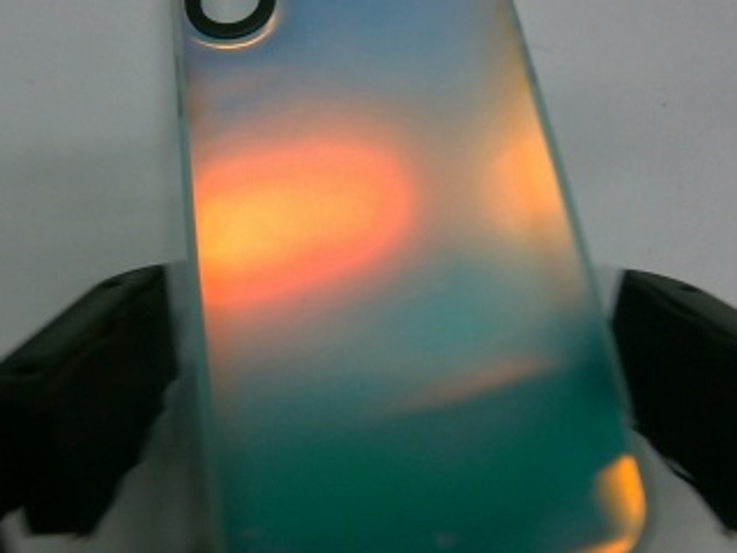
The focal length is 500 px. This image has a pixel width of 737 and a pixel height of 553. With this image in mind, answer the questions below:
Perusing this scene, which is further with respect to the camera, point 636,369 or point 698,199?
point 698,199

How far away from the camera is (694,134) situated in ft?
0.38

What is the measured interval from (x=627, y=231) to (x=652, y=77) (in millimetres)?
39

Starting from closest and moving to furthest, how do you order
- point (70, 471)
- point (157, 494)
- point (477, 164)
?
point (70, 471) < point (157, 494) < point (477, 164)

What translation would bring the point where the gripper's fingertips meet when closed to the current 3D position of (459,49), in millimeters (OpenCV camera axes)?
(17, -60, 2)

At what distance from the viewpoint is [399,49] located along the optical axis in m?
0.12

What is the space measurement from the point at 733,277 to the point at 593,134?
4.1cm

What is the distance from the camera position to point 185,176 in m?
0.11

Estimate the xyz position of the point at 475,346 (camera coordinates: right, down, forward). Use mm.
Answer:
(19, 12, 89)

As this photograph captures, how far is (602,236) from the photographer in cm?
10.8

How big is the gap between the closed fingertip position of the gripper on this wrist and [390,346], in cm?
2.6

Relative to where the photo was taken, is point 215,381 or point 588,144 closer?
point 215,381

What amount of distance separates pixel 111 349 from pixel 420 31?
0.313 feet

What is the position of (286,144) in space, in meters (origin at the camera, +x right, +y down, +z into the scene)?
(-0.018, -0.029, 0.108)

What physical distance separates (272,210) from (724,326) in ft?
0.26

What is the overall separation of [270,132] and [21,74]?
6.0cm

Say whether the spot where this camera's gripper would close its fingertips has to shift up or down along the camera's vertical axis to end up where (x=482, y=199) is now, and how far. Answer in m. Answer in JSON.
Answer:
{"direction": "up", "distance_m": 0.024}

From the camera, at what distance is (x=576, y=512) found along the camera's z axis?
0.272ft

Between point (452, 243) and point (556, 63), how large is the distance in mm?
51

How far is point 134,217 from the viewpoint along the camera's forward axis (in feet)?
0.34

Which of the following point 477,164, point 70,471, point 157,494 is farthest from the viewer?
point 477,164

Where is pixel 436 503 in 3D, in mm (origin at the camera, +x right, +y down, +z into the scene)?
(11, 37, 83)

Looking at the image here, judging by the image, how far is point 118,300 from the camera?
2.92 inches

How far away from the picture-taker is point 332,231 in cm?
10.4

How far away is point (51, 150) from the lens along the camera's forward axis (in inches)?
4.15

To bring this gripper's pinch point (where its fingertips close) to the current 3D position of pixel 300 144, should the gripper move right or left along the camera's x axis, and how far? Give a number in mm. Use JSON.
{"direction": "left", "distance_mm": 19}

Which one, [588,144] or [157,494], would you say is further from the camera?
[588,144]
